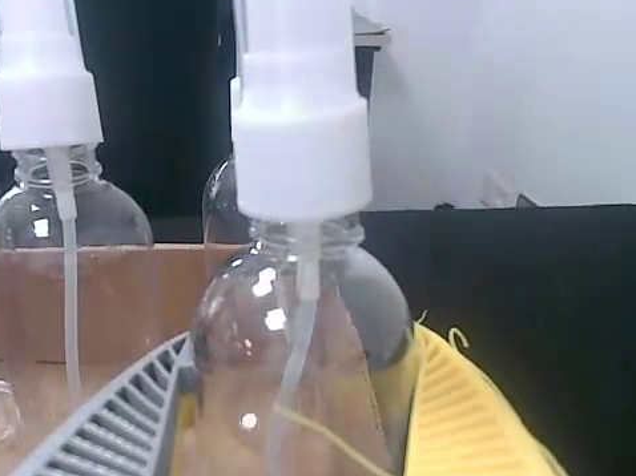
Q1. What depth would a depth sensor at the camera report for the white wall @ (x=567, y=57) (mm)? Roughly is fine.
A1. 1138 mm

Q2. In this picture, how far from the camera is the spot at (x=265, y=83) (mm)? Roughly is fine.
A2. 94 mm

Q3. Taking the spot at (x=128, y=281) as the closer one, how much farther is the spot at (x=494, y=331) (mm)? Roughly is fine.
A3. 133 mm

